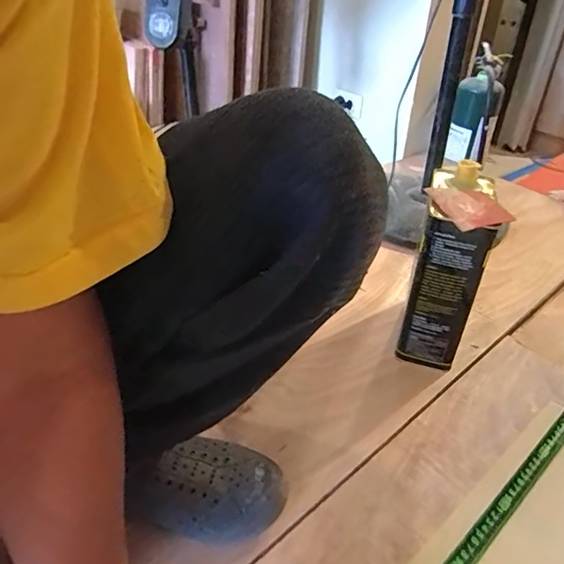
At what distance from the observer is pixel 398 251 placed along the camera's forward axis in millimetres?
929

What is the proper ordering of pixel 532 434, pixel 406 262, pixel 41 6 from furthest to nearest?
pixel 406 262 > pixel 532 434 > pixel 41 6

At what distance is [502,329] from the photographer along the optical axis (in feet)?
2.570

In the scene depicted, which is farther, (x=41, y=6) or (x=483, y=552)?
(x=483, y=552)

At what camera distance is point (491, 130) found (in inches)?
50.42

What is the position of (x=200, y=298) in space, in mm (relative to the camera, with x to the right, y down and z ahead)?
(-47, 10, 281)

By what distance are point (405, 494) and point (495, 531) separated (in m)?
0.099

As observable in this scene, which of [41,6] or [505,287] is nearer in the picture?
[41,6]

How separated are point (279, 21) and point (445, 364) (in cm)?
118.7

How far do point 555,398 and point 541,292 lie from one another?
1.003 feet

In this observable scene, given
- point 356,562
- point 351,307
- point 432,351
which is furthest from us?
point 351,307

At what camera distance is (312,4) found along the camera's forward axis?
1399 mm

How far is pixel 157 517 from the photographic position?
46.7 centimetres

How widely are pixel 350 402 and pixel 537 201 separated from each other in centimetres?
90.8

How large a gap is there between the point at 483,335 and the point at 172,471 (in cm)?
54.2

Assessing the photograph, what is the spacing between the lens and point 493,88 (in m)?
1.278

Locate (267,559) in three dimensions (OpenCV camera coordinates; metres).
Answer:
(-0.012, 0.271, 0.462)

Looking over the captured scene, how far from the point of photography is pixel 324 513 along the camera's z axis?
0.499m

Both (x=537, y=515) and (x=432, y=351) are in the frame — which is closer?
(x=537, y=515)

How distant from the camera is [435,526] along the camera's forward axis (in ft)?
1.578

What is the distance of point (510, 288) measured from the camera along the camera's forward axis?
2.824ft

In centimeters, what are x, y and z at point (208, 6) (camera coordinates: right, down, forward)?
(-19.9, -75.8, 129.2)

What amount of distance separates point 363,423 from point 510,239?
0.643 metres
